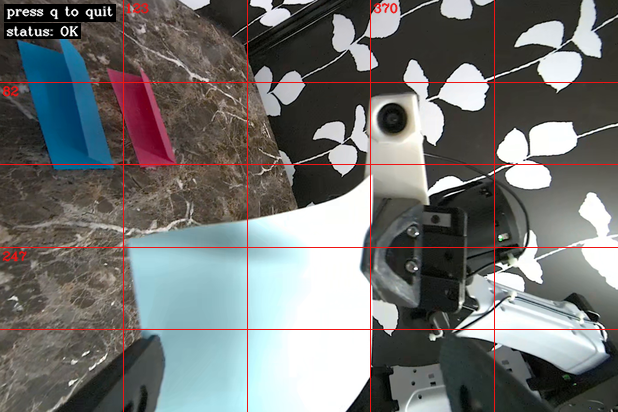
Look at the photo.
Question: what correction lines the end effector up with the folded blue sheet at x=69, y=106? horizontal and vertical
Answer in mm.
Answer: left: 234, up: 15

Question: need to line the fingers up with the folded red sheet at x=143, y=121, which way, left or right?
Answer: left

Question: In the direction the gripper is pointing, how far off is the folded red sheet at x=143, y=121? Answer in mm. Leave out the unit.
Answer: 312

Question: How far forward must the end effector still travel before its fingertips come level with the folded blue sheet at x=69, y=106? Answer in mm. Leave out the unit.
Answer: 236

